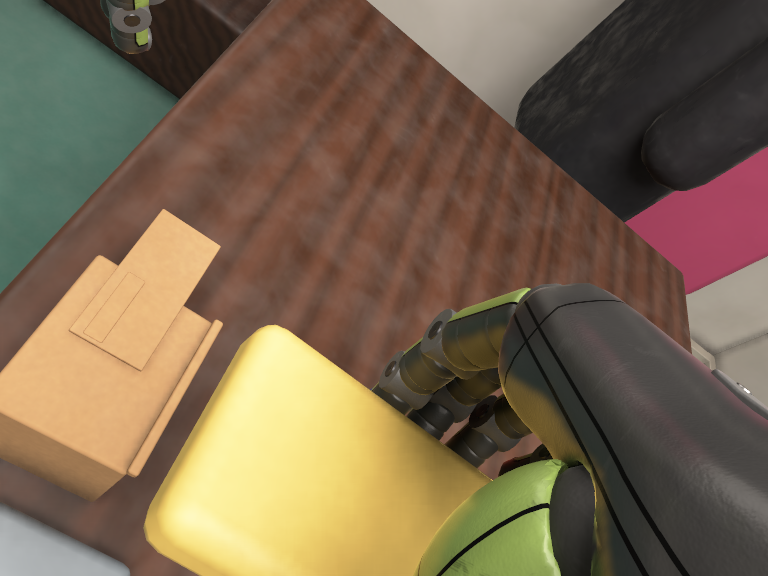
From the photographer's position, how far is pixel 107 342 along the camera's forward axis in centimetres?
38.7

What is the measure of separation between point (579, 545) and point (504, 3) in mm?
1943

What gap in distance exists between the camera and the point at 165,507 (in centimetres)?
13.9

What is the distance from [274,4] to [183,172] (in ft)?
1.101

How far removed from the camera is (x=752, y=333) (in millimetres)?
2457

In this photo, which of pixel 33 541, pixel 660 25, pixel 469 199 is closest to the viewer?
pixel 33 541

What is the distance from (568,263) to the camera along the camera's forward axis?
3.049 ft

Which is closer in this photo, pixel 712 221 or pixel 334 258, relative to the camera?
pixel 334 258

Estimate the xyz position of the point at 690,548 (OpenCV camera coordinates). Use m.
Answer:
(0.036, 0.030, 0.072)

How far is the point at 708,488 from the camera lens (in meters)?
0.075

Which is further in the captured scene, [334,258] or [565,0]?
[565,0]

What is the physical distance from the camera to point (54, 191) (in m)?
1.305

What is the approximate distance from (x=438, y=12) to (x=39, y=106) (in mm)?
1137

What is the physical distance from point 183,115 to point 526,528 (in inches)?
24.09

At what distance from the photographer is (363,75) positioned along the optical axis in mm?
841

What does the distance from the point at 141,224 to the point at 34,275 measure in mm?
100

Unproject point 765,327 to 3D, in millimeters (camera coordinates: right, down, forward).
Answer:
(1498, 155, 2419)

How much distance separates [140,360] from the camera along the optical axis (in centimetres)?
39.4

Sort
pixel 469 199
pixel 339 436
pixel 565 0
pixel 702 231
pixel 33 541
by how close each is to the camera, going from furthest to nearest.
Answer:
pixel 702 231, pixel 565 0, pixel 469 199, pixel 33 541, pixel 339 436

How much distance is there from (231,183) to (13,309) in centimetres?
24.0

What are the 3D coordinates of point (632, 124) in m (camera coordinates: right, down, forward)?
(0.435, -0.286, 1.077)

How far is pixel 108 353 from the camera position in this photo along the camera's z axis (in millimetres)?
386

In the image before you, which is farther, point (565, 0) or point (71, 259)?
point (565, 0)
